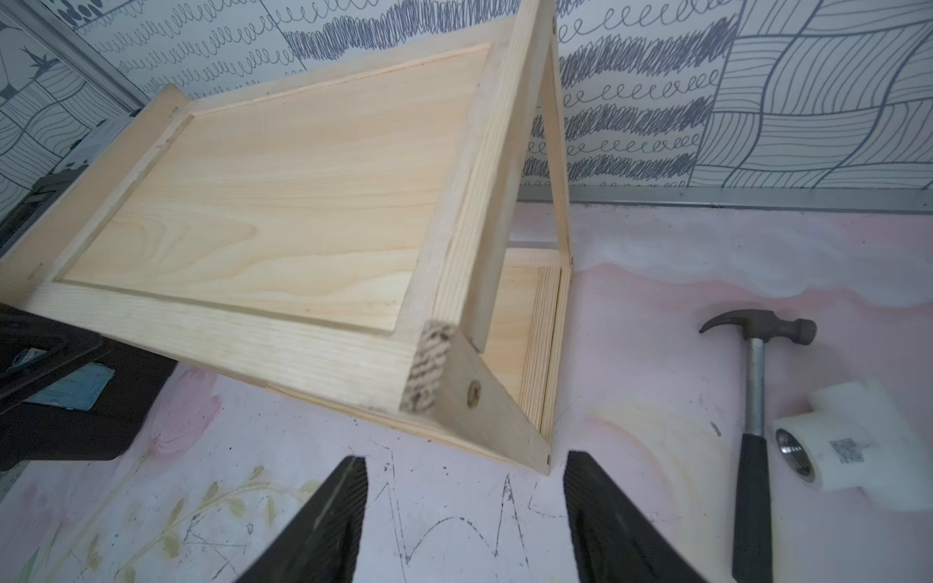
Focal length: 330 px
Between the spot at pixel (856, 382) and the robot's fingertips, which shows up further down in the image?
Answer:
the robot's fingertips
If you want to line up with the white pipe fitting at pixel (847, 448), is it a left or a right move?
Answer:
right
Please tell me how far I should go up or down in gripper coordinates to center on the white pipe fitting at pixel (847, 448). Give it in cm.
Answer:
down: 6.8 centimeters
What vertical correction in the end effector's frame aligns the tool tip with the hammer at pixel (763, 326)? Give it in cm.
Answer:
down: 4.4 centimeters
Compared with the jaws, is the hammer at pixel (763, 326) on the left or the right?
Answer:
right
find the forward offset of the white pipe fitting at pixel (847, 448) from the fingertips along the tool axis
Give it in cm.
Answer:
around 6.3 centimeters
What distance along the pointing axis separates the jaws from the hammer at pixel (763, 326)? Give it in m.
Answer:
around 0.139 meters
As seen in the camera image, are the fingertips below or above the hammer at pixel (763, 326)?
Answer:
below
